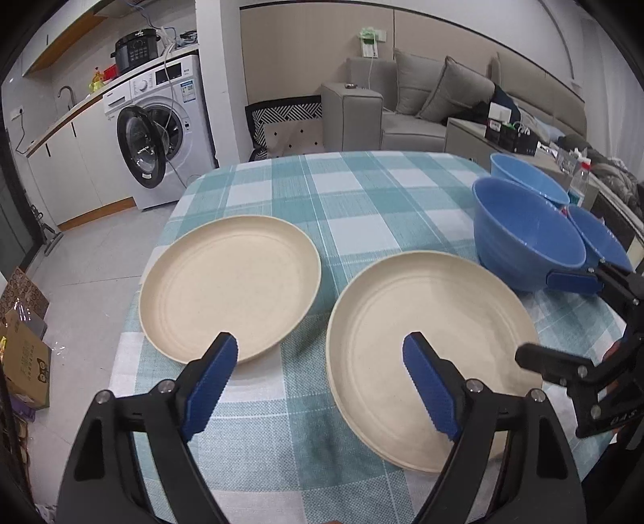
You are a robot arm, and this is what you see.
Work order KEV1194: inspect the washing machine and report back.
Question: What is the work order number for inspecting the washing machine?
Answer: KEV1194

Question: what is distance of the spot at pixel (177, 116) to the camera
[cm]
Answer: Somewhere near 93.4cm.

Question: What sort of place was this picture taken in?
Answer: It is an indoor living space with a kitchen area off to one side.

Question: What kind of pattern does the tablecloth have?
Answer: Checked, in blue-green and white

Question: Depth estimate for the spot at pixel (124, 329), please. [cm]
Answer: Around 21.0cm.

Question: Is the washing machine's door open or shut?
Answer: Open

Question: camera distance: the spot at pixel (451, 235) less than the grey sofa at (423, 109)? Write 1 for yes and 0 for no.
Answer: 1

